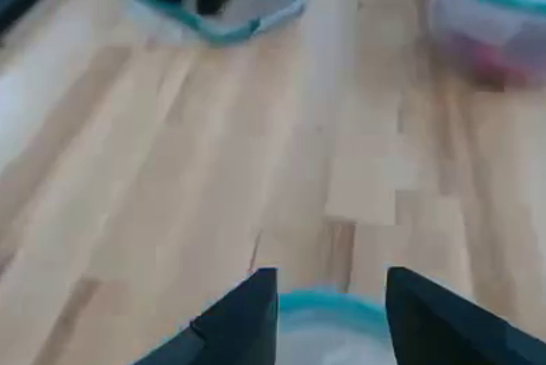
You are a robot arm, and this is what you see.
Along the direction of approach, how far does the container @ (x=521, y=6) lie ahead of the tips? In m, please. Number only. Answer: 0.254
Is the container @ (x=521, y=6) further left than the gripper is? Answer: no
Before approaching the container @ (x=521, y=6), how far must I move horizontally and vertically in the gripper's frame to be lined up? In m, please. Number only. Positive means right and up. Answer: [0.149, 0.083]
